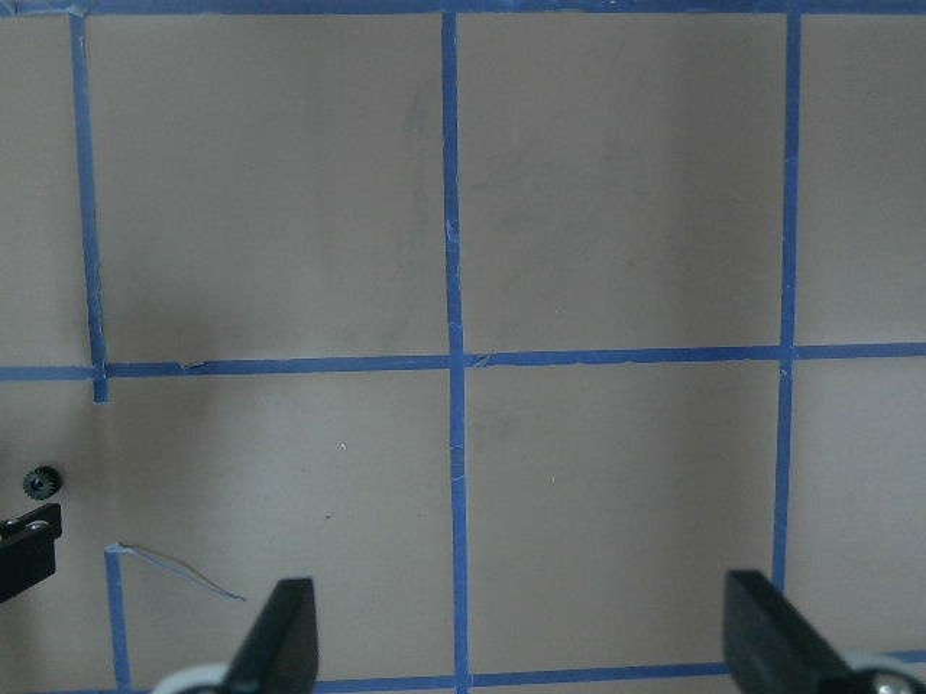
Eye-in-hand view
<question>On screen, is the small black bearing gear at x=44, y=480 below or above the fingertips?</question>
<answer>Above.</answer>
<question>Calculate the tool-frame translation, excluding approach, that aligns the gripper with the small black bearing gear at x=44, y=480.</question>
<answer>30.3 centimeters to the left, 6.7 centimeters down.</answer>
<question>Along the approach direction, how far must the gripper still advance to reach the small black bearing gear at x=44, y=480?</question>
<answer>29.4 centimeters.</answer>
